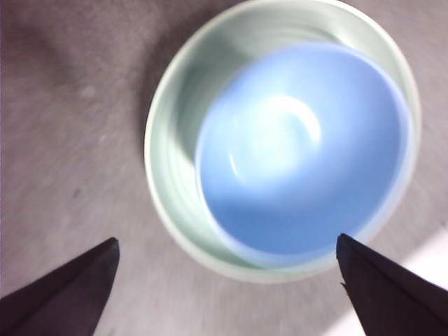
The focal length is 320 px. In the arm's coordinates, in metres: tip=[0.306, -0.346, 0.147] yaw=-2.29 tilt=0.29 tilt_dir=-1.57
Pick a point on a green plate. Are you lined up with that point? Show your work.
Green plate: at (176, 154)
Spot straight below the gripper: (205, 198)
Offset right in the image: about -0.015 m
Offset up in the image: about 0.023 m
Image right, in the arm's axes = (cos(yaw), sin(yaw)) = (cos(-2.29), sin(-2.29)) = (-0.659, -0.752)
Image up, in the arm's axes = (-sin(yaw), cos(yaw)) = (0.752, -0.659)
Move = offset right * image right + offset up * image up = -0.015 * (-0.659, -0.752) + 0.023 * (0.752, -0.659) = (0.027, -0.004) m
Goal = tip + move = (0.306, -0.346) + (0.027, -0.004) = (0.333, -0.350) m
Distance to move = sqrt(0.027^2 + (-0.004)^2) = 0.027 m
Lined up (within 0.02 m)? 0.027 >= 0.02, so no
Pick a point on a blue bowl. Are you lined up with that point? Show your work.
Blue bowl: at (300, 147)
Spot straight below the gripper: (205, 198)
Offset right in the image: about 0.078 m
Offset up in the image: about 0.025 m
Image right, in the arm's axes = (cos(yaw), sin(yaw)) = (cos(-2.29), sin(-2.29)) = (-0.659, -0.752)
Image up, in the arm's axes = (-sin(yaw), cos(yaw)) = (0.752, -0.659)
Move = offset right * image right + offset up * image up = 0.078 * (-0.659, -0.752) + 0.025 * (0.752, -0.659) = (-0.033, -0.075) m
Goal = tip + move = (0.306, -0.346) + (-0.033, -0.075) = (0.273, -0.421) m
Distance to move = sqrt((-0.033)^2 + (-0.075)^2) = 0.082 m
Lined up (within 0.02 m)? 0.082 >= 0.02, so no
